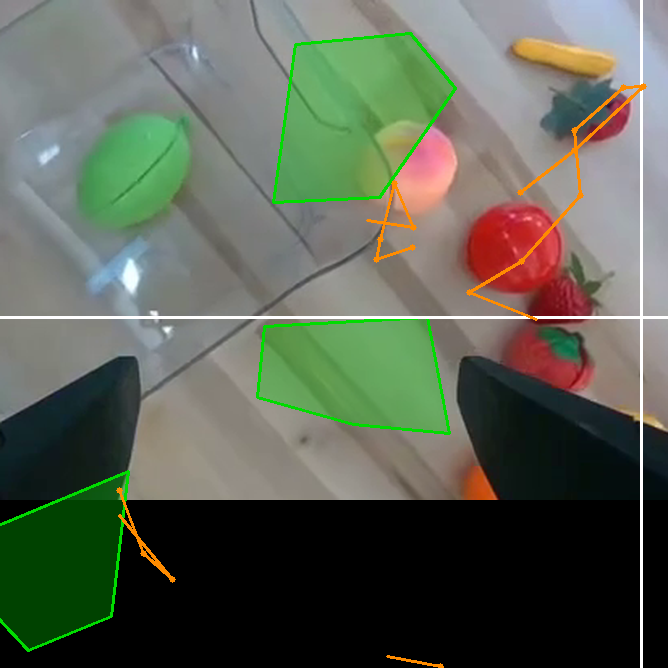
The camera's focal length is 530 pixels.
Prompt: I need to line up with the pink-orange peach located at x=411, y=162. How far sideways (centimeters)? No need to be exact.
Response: 7 to the right

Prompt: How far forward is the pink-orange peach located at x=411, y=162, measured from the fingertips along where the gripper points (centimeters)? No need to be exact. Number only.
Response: 20

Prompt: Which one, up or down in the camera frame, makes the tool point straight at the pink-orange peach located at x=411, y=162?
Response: up

